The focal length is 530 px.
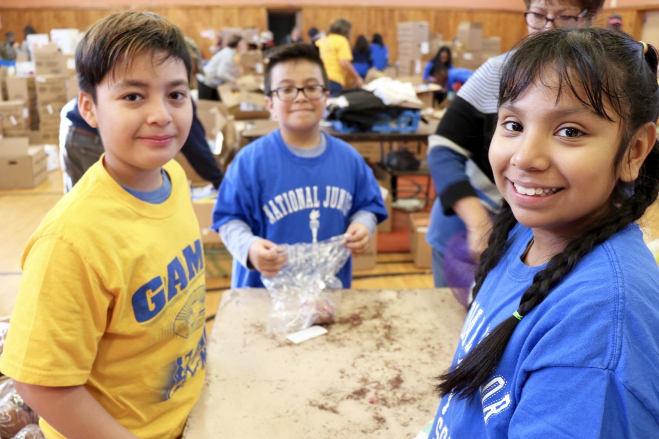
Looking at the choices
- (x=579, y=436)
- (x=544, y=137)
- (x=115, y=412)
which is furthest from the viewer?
(x=115, y=412)

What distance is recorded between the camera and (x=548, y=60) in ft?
2.28

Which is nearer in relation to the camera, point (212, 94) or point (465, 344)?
point (465, 344)

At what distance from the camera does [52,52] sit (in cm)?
807

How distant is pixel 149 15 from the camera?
3.98ft

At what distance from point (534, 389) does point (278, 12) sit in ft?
46.7

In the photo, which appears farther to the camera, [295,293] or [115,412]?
[295,293]

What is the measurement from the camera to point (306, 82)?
196cm

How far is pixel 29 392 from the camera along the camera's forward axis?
91 cm

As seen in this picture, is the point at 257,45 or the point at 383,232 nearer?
the point at 383,232

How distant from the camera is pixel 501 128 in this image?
2.47ft

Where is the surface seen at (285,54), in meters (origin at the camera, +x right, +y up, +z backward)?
(-0.17, 0.62, -2.00)

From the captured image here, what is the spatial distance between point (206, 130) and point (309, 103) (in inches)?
128

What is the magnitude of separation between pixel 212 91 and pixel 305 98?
5.33 meters

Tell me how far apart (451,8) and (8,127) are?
1058cm

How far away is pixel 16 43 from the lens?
38.4 ft

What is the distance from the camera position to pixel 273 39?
45.4 feet

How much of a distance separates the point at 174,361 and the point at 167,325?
9 centimetres

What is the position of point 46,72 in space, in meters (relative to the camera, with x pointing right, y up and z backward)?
(-4.31, 2.25, -8.12)

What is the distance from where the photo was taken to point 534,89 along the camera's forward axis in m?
0.69

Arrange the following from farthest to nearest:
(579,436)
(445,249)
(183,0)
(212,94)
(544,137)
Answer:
(183,0), (212,94), (445,249), (544,137), (579,436)

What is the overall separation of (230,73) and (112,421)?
22.5ft

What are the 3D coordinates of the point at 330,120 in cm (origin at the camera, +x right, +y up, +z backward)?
(1, 91, -491)
